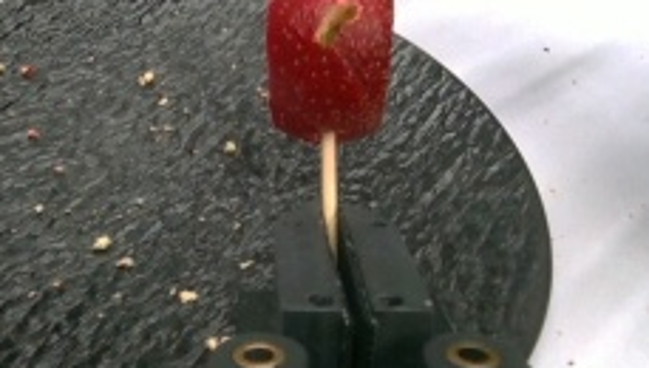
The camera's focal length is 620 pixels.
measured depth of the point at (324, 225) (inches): 4.0
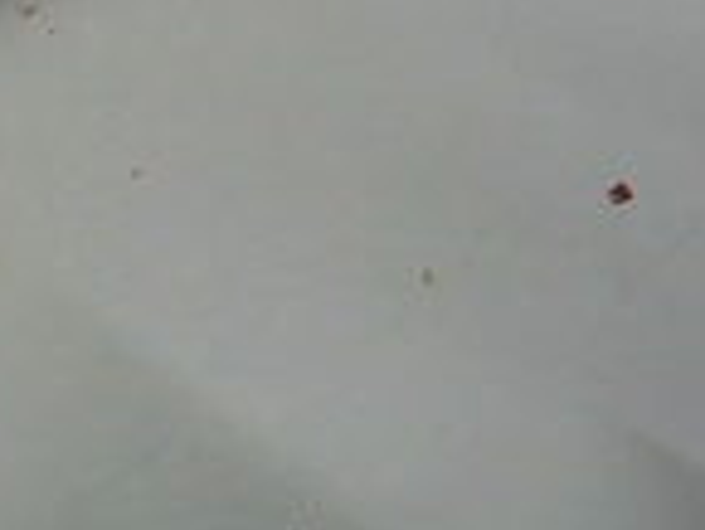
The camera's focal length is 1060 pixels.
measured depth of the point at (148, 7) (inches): 6.5
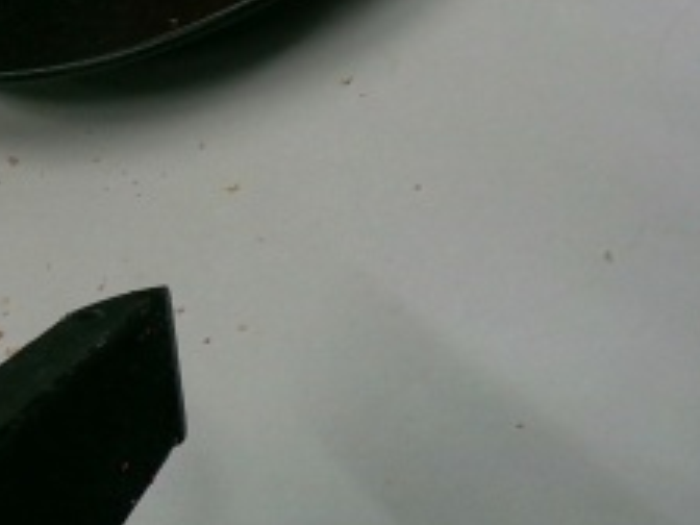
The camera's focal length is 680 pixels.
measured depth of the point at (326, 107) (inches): 6.7
